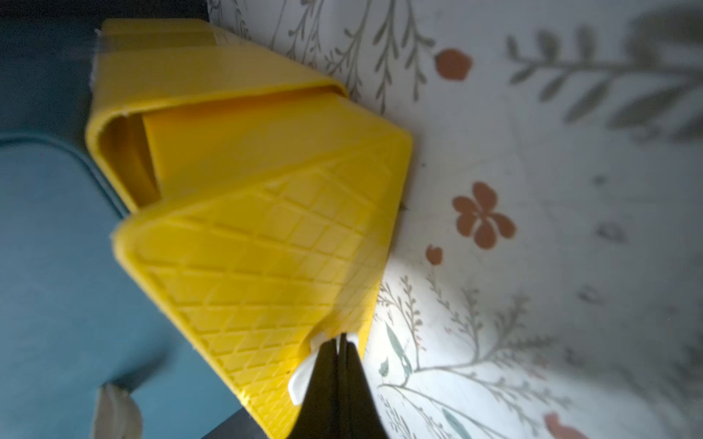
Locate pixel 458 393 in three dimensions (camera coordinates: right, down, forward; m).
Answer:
(0.048, 0.068, 0.100)

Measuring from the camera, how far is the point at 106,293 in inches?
2.91

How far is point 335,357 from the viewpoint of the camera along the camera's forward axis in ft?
0.279

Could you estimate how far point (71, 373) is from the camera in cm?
8.2

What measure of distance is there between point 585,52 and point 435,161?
3.6 cm

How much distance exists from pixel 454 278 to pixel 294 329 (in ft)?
0.186

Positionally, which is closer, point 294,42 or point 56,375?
point 56,375

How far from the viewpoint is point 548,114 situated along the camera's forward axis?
0.047 meters

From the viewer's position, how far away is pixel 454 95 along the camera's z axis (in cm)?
6.1

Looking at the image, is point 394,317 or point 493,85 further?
point 394,317

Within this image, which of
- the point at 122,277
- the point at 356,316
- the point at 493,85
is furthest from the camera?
the point at 356,316

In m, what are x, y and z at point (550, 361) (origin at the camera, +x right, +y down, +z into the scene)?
(0.054, 0.035, 0.063)

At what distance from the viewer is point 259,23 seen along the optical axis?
139 millimetres

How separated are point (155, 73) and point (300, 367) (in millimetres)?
111

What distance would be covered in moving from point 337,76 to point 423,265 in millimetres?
75

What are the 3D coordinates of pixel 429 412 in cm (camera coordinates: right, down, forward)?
(4.6, 9.5, 12.6)

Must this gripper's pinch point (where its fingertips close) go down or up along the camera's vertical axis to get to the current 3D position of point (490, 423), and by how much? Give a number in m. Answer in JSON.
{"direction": "down", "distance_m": 0.021}

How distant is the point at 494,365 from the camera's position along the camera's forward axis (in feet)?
0.259

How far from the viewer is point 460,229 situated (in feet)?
0.237

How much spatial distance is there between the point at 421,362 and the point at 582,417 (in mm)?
61

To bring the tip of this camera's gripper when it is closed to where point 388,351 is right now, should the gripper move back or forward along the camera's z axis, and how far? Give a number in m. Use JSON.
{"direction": "forward", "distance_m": 0.046}

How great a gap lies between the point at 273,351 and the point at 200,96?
0.078 m

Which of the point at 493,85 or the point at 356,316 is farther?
the point at 356,316

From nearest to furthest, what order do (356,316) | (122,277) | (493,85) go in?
(493,85)
(122,277)
(356,316)

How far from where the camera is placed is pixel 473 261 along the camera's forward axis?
0.072m

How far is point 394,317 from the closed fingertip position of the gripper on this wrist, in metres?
0.037

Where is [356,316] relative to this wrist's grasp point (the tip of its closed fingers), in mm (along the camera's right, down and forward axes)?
(7, -7, 18)
